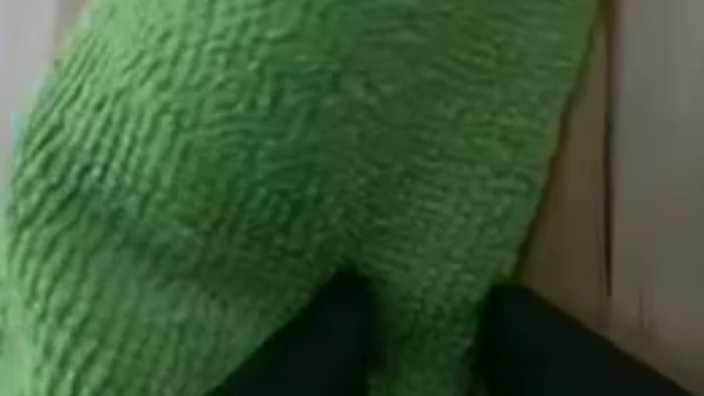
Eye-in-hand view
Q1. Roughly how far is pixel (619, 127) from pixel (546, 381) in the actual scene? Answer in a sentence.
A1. They're about 3.4 cm apart.

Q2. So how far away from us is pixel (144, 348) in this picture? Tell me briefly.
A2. Close to 9.7 cm.

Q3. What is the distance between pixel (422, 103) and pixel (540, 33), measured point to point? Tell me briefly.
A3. Close to 1.6 cm.

